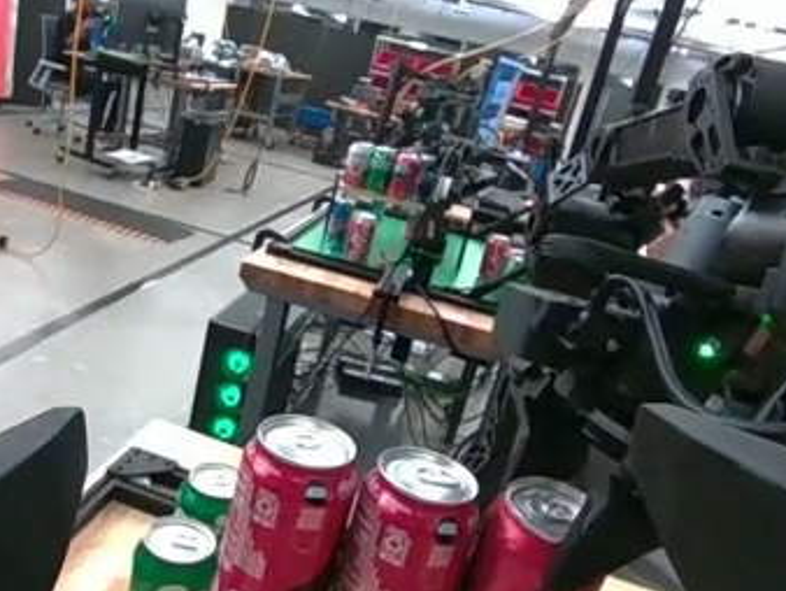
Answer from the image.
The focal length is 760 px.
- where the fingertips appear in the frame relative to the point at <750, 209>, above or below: below
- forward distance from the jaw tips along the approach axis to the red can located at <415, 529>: 22.7 centimetres
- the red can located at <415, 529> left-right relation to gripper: right
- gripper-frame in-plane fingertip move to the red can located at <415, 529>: right by 4.9 centimetres; down by 18.0 centimetres
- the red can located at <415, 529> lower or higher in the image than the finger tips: lower
